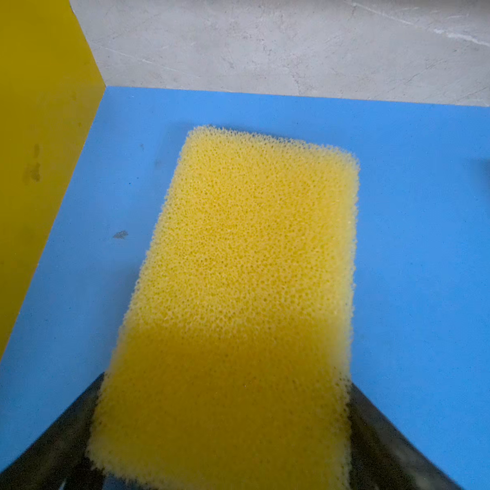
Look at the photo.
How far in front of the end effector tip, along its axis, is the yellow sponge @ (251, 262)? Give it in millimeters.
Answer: 14 millimeters
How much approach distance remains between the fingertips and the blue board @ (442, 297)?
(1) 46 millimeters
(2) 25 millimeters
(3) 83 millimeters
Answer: 2
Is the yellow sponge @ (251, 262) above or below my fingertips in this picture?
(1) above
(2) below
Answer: 1
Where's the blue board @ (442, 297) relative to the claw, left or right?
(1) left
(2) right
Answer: 2
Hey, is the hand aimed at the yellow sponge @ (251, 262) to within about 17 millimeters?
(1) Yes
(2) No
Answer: 2
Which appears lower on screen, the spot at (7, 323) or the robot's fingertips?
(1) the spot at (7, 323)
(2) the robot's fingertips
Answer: 2
